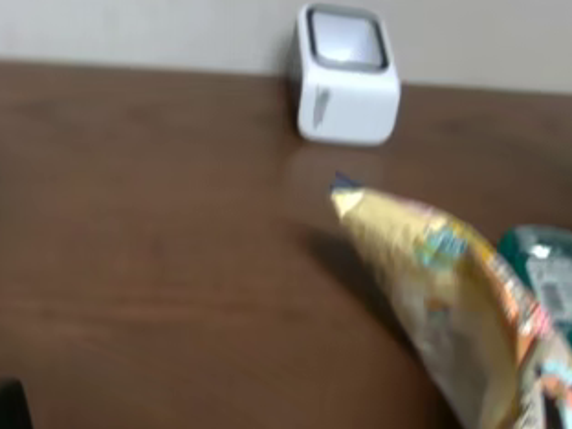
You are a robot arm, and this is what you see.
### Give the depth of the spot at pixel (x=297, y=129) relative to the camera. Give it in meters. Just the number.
0.527

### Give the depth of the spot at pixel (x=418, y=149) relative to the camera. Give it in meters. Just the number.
0.549

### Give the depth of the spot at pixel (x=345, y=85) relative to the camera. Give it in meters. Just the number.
0.500

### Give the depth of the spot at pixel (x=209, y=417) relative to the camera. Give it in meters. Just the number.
0.287

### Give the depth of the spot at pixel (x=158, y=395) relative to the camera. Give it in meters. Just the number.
0.292

